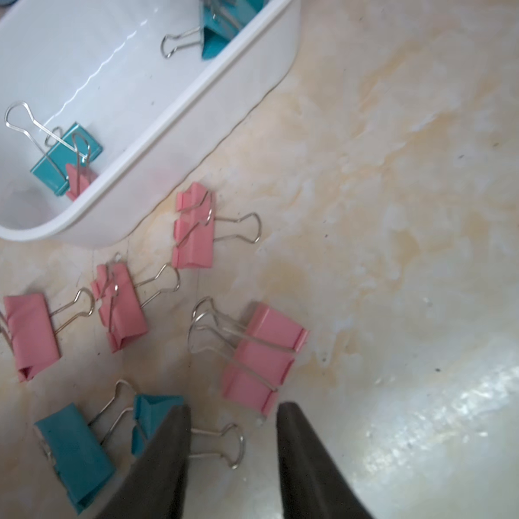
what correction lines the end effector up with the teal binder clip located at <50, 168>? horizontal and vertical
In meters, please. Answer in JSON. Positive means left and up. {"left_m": 0.140, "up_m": 0.043}
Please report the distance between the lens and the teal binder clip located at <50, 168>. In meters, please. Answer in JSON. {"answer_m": 0.228}
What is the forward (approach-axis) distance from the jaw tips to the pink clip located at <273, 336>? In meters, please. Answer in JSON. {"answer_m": 0.061}
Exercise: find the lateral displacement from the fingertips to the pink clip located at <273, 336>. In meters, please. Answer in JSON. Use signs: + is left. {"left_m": -0.024}
